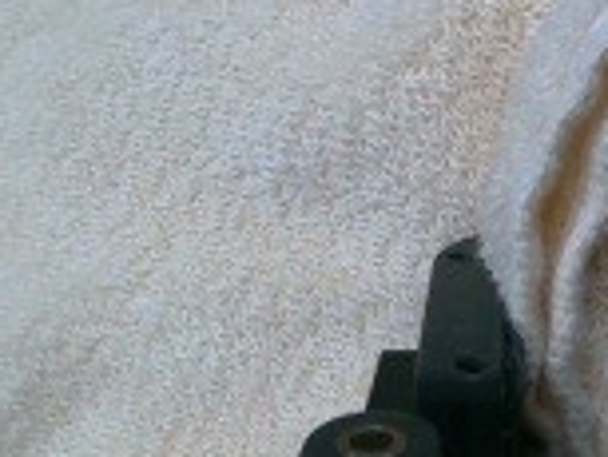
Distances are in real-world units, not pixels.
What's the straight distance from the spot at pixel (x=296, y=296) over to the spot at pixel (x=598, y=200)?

4 centimeters

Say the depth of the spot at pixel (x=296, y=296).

11 centimeters

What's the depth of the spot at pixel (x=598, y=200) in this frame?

8 centimeters

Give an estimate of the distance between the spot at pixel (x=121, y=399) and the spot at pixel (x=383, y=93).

5 centimeters

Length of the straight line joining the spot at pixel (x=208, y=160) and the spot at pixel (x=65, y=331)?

3 centimeters

